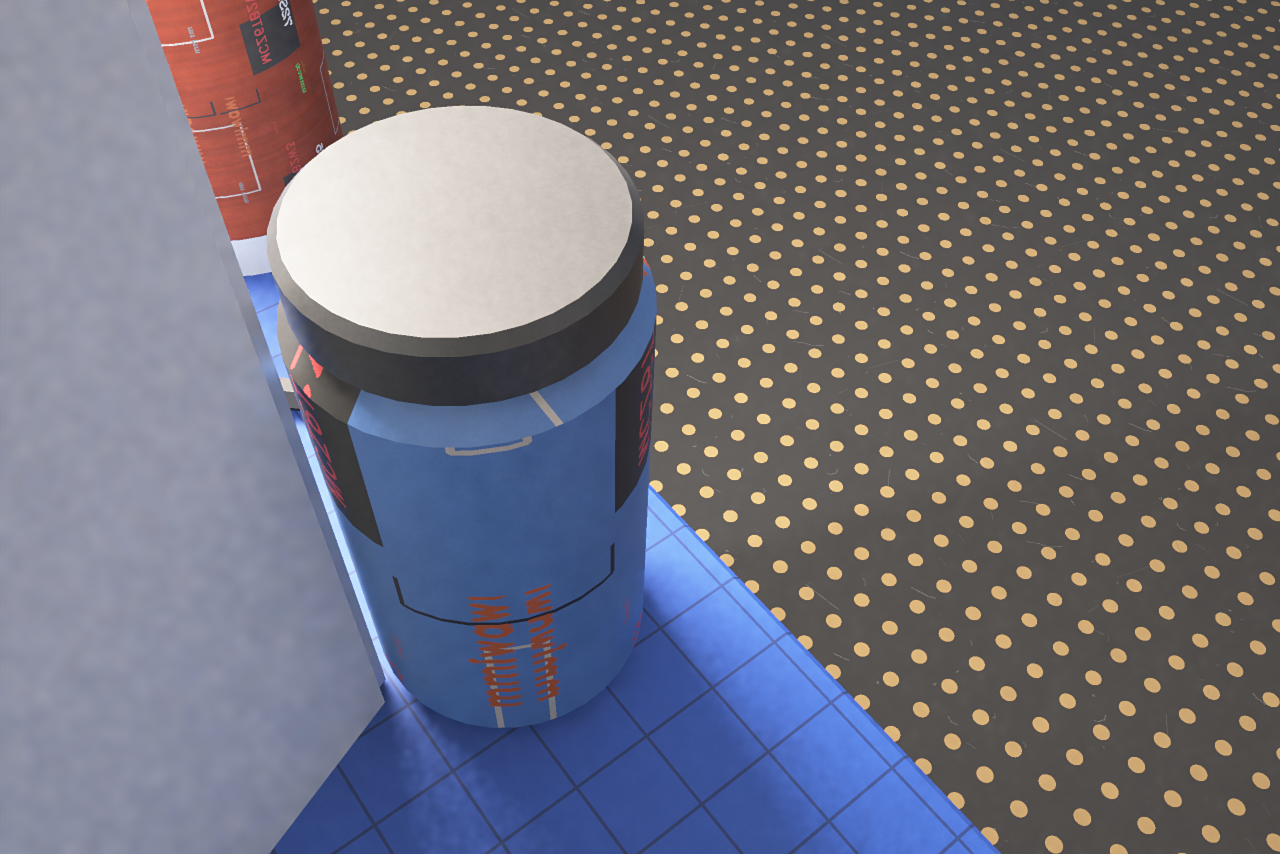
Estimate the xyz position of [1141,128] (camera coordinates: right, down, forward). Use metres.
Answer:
(0.817, -0.486, 1.786)

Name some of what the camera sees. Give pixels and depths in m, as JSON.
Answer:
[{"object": "jar", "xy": [478, 397], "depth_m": 0.167}]

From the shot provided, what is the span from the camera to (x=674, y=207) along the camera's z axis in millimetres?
1637

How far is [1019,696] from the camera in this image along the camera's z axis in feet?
3.78

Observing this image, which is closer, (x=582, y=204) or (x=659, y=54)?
(x=582, y=204)

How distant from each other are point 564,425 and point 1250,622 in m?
1.26

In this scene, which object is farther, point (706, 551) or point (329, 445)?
point (706, 551)

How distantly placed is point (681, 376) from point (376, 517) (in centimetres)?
123.8

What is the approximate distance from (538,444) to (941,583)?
44.64 inches

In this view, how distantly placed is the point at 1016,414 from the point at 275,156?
4.012 ft

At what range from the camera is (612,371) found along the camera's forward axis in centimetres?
18.0

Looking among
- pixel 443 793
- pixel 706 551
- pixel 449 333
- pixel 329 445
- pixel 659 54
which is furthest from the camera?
pixel 659 54

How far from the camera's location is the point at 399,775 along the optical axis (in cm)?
25.2

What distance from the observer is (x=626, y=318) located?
178mm

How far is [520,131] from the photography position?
19.0cm

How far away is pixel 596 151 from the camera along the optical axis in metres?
0.19

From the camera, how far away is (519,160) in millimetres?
185

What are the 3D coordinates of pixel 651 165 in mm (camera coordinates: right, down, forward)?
(18, -405, 1698)
